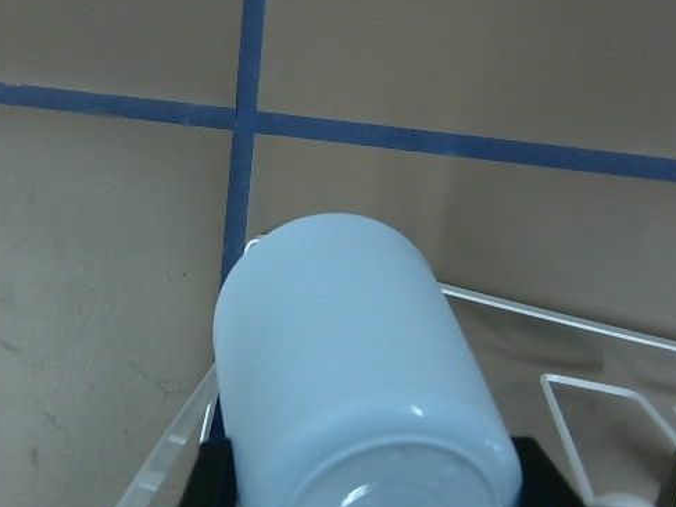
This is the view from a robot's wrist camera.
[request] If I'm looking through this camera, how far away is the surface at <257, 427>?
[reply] 13.1 cm
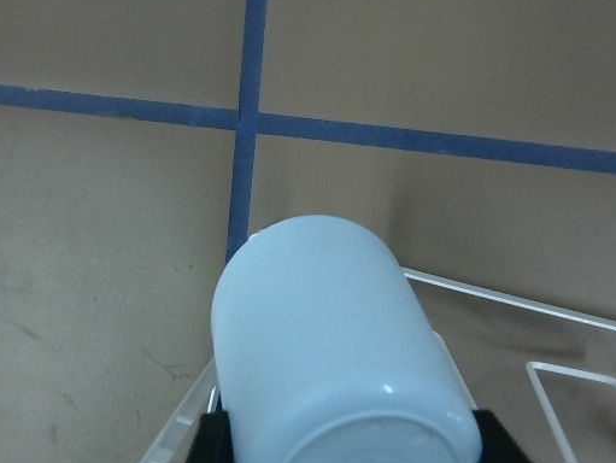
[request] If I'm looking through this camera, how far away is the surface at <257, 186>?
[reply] 27.7 cm
